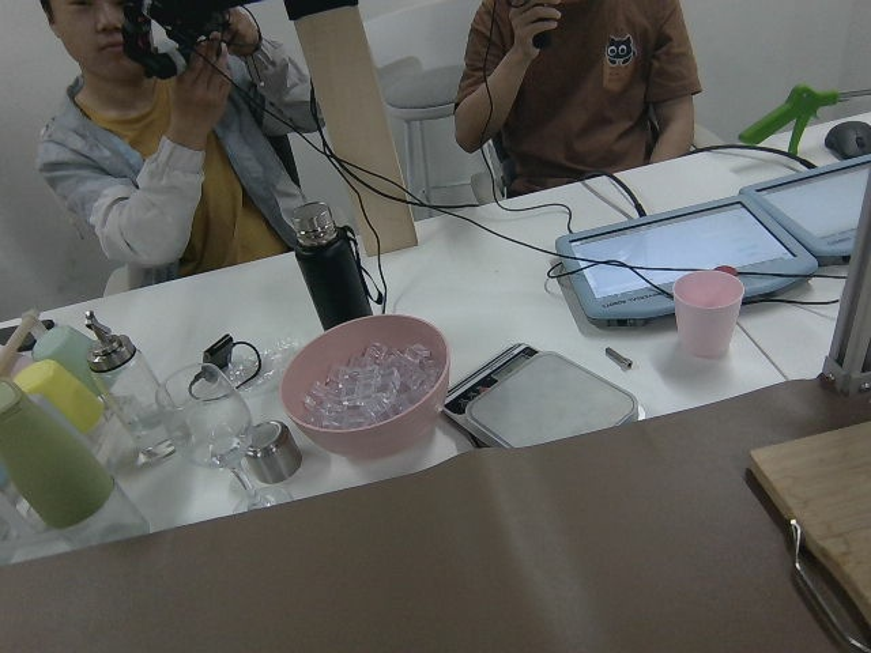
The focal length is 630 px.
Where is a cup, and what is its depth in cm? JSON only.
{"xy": [709, 295], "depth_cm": 74.5}
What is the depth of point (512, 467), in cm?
54.7
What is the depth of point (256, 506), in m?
0.680
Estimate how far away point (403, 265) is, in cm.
107.3
